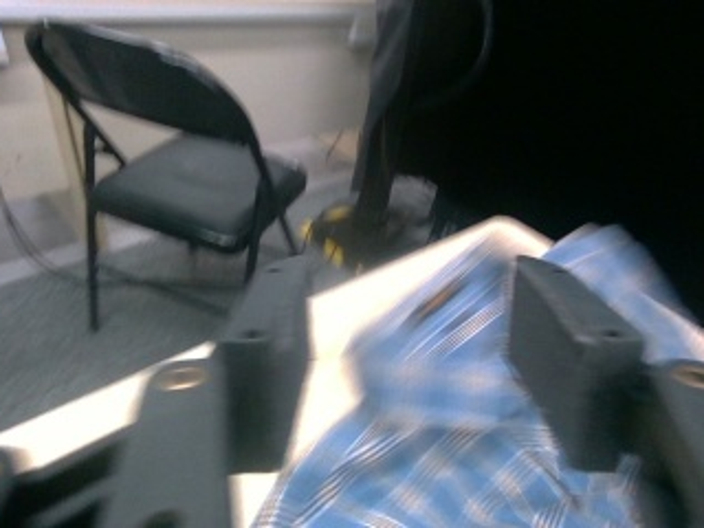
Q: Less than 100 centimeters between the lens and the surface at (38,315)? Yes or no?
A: no
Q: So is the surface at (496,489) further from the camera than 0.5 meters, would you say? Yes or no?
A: no
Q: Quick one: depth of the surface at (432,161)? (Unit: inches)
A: roughly 61.5 inches
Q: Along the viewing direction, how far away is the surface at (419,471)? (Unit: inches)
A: roughly 13.6 inches
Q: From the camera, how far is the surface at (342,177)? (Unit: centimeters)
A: roughly 207.6 centimeters
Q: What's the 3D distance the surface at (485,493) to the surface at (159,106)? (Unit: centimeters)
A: roughly 80.4 centimeters
